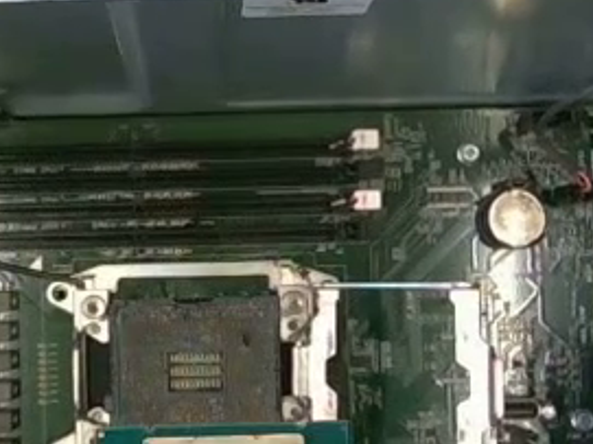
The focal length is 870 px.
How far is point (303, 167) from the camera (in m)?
0.307
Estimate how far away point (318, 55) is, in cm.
24.8
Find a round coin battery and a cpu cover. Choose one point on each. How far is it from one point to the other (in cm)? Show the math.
Round coin battery: pixel (508, 215), depth ≈ 30.2 cm
Cpu cover: pixel (471, 383), depth ≈ 30.3 cm
Difference in the image plane ≈ 6.0 cm
Depth difference = 30.3 - 30.2 = 0.1 cm
Straight-line distance = √(difference in the image plane² + depth difference²) = √(6.0² + 0.1²) = 6.0 cm
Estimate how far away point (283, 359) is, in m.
0.301
